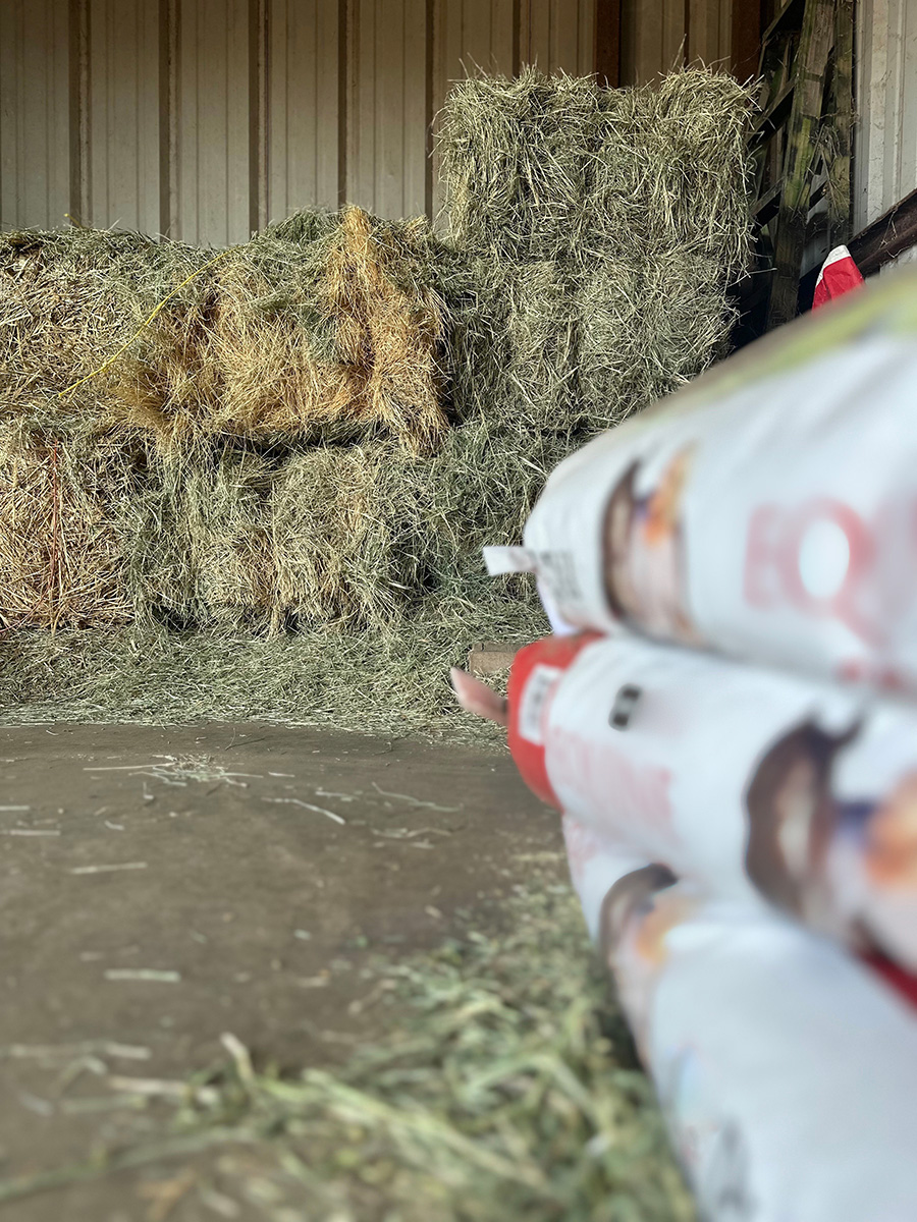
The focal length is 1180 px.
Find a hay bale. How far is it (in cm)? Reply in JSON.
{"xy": [305, 340], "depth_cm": 290.0}
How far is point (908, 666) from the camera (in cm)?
117.0
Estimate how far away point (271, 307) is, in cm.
291.5
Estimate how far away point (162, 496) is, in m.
3.090
